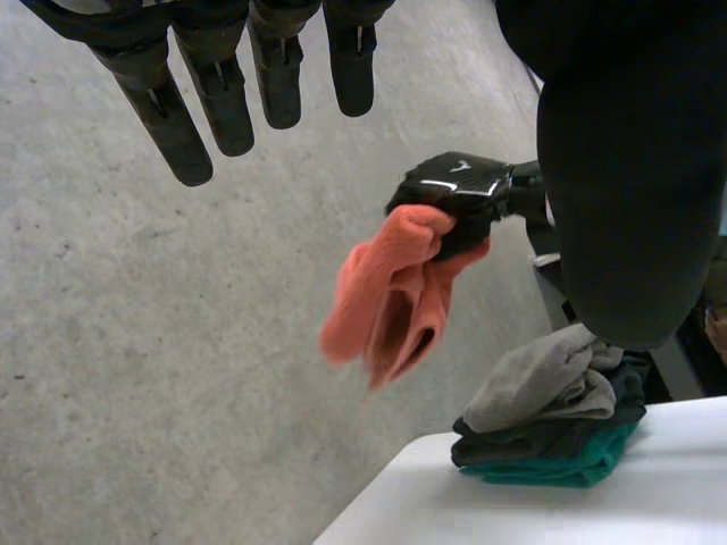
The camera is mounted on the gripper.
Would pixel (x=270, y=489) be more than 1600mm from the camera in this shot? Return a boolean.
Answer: false
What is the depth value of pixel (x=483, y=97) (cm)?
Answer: approx. 186.8cm
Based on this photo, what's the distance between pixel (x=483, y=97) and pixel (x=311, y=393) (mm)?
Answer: approx. 1546mm
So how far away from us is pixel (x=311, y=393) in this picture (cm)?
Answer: approx. 82.3cm
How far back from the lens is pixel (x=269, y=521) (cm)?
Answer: approx. 69.2cm
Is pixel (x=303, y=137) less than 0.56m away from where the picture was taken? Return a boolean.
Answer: false
